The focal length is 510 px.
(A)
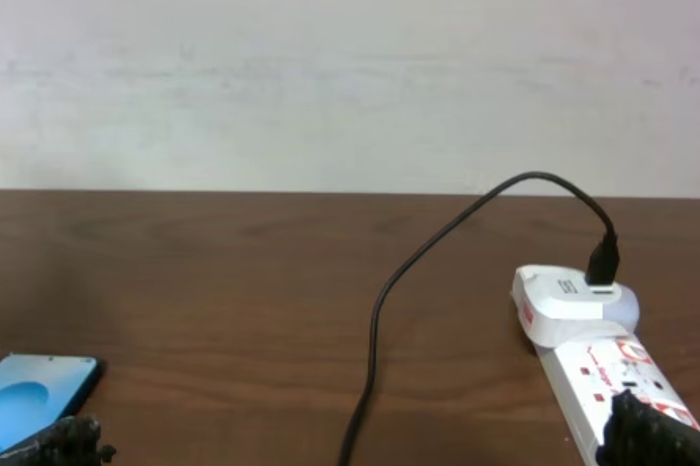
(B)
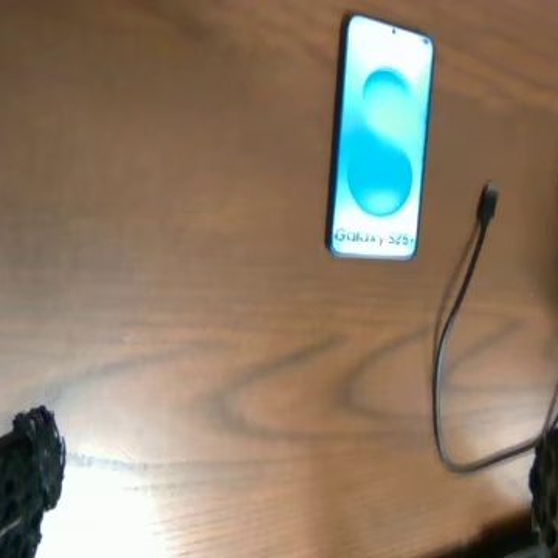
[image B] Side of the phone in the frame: right.
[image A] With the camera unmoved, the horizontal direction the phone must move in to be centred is right.
